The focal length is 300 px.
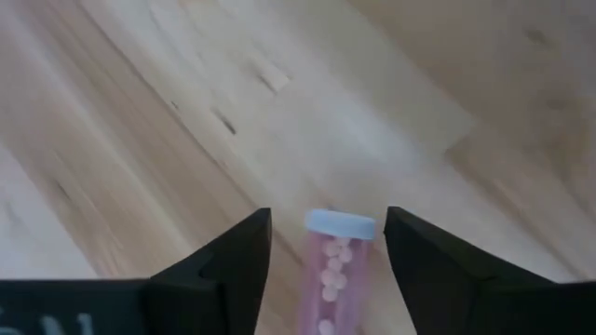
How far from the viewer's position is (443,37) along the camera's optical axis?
13.3 cm

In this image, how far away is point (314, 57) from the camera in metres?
0.140

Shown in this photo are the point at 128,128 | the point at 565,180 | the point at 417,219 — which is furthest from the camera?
the point at 128,128

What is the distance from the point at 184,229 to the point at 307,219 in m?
0.058

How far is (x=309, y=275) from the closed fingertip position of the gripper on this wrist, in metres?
0.035

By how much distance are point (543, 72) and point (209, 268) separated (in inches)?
5.92

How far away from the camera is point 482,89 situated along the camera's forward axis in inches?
5.06

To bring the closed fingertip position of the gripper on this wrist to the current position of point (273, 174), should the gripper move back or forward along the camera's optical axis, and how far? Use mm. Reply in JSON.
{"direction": "forward", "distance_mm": 27}

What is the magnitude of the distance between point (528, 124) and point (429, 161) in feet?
0.142

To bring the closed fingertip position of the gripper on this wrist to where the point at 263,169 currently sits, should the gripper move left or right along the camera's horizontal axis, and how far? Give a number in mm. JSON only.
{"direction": "left", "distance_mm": 28}

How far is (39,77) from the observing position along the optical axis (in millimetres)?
158

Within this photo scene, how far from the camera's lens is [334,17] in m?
0.140

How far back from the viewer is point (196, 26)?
0.489 feet

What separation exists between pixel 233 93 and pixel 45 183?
0.352ft

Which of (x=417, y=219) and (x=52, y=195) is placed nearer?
(x=417, y=219)

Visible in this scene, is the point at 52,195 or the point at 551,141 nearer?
the point at 551,141

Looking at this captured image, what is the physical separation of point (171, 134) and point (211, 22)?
0.193 feet

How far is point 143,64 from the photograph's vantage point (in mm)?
151

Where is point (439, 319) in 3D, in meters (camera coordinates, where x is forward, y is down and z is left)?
(0.071, 0.036, -0.033)

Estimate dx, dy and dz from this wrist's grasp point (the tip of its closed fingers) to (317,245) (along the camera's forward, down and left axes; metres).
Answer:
(0.021, 0.015, 0.004)

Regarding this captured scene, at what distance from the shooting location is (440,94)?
13.1 cm

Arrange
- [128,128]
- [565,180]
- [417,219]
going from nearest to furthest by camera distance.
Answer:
[417,219] < [565,180] < [128,128]

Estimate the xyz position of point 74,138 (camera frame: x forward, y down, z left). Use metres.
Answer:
(0.151, -0.015, 0.116)

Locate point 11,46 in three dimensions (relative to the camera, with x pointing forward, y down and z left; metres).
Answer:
(0.162, -0.066, 0.158)

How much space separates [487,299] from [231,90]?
0.127m

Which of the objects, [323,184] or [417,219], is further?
[323,184]

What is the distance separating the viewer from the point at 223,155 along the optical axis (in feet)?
0.460
